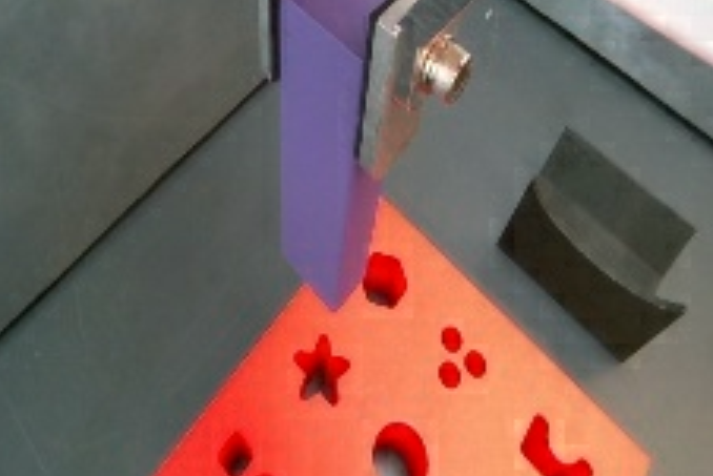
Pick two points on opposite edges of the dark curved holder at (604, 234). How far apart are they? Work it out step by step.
Real size ≈ 11.5 cm
Edge pixels: (553, 298), (651, 192)
Size in pixels = √((651 - 553)² + (298 - 192)²) = 144 px
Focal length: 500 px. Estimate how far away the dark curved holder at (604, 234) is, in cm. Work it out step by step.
Depth = focal length × real size / size in pixels = 500 × 11.5 / 144 = 39.9 cm
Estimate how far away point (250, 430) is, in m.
0.315
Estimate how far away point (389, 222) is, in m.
0.382
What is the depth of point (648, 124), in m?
0.501
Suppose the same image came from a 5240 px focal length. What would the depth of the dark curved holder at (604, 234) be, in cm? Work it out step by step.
Depth = focal length × real size / size in pixels = 5240 × 11.5 / 144 = 418.5 cm
